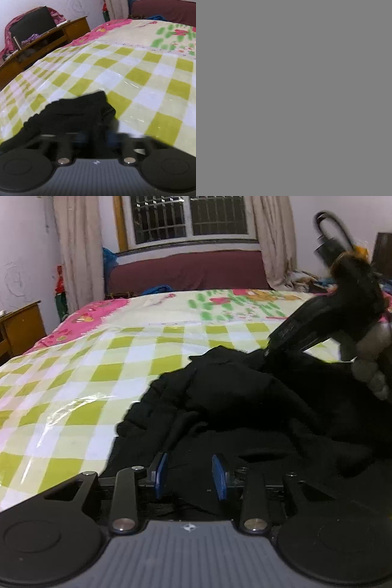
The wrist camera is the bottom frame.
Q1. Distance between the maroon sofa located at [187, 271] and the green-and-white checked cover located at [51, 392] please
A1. 201.3 centimeters

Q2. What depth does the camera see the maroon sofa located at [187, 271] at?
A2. 198.5 centimeters

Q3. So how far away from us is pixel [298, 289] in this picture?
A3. 187.7 centimeters

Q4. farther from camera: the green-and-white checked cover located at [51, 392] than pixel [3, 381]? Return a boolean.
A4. false

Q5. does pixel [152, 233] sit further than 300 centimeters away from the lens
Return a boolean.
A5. false

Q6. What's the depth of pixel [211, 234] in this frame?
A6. 199.0 centimeters

